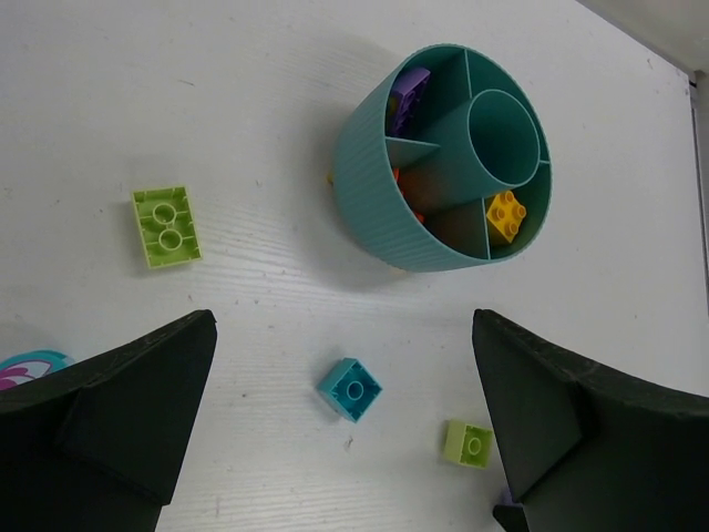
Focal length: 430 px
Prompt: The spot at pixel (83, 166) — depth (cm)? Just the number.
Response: 26.0

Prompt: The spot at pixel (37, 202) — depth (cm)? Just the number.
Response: 24.6

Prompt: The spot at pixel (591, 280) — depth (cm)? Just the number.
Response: 48.0

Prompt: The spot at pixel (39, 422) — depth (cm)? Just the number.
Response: 7.0

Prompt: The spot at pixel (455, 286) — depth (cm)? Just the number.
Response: 38.6

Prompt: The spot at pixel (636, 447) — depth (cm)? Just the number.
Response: 6.2

